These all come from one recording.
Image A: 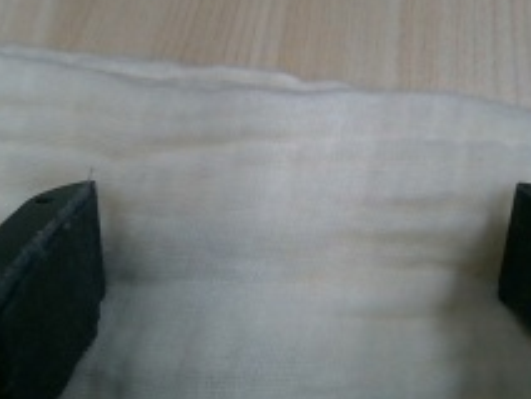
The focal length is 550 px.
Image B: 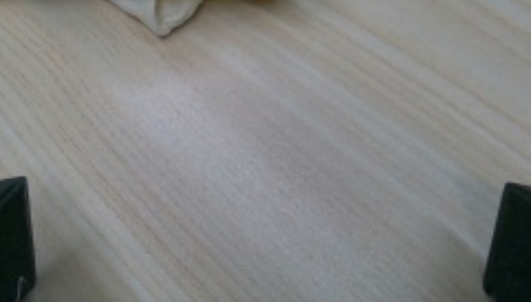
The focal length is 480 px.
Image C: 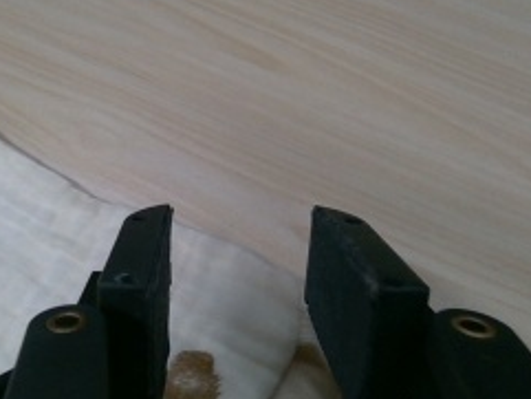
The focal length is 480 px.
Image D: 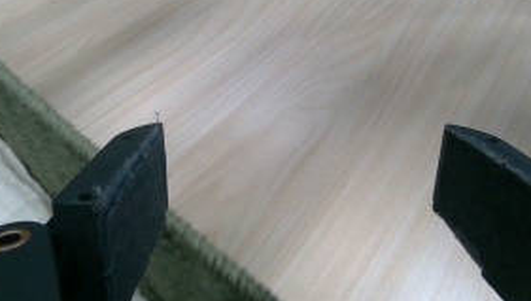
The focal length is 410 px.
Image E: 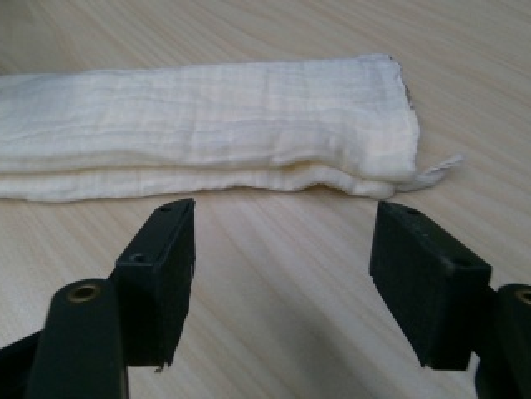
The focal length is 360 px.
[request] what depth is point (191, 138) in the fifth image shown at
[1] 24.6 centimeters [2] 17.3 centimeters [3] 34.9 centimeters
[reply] 2
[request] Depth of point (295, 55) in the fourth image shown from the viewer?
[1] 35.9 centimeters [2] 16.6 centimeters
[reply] 1
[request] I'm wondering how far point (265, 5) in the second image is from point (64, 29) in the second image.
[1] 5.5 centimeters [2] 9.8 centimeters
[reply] 1
